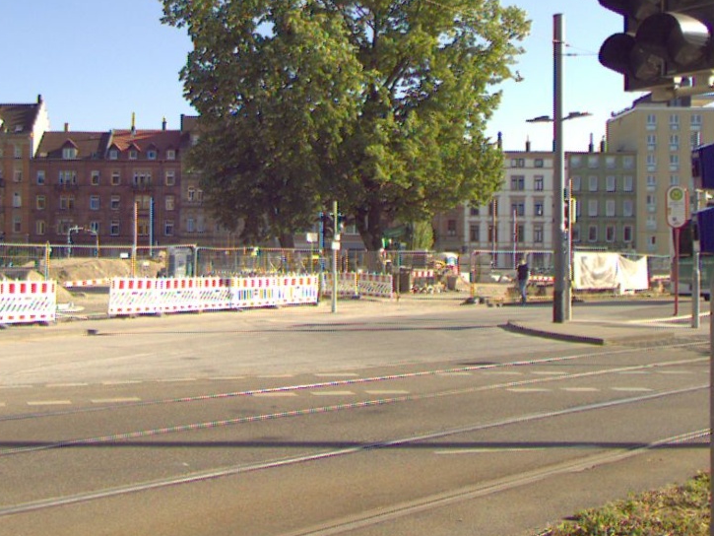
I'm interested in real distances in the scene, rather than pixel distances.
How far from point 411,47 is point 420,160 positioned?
6039 mm

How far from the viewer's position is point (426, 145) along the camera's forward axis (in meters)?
56.6

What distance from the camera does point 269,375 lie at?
1176cm

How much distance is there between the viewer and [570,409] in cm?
998

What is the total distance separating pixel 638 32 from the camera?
439cm

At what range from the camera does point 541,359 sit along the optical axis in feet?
48.8

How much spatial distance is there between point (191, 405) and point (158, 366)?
3.43m

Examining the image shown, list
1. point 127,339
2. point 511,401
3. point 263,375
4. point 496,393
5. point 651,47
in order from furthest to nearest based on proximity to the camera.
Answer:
point 127,339 → point 263,375 → point 496,393 → point 511,401 → point 651,47

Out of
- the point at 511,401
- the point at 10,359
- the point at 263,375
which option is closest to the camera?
the point at 511,401

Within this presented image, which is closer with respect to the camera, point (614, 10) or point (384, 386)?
point (614, 10)

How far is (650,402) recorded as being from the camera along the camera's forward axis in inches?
422

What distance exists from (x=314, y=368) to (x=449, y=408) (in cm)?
343

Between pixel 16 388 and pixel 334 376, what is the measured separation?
12.6ft

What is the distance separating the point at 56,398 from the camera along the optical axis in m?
9.71

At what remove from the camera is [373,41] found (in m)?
54.3

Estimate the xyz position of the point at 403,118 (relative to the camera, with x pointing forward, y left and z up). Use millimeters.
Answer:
(51466, -2279, 7502)

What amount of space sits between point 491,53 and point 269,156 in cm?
1568

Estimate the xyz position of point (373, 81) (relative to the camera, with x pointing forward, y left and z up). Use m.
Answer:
(51.83, -0.78, 9.52)

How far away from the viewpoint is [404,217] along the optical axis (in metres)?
65.6

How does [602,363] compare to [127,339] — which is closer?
[602,363]

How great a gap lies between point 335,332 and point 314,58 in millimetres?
31029

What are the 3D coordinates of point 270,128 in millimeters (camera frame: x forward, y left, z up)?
(51027, 4665, 7081)

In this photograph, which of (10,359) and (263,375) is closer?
(263,375)
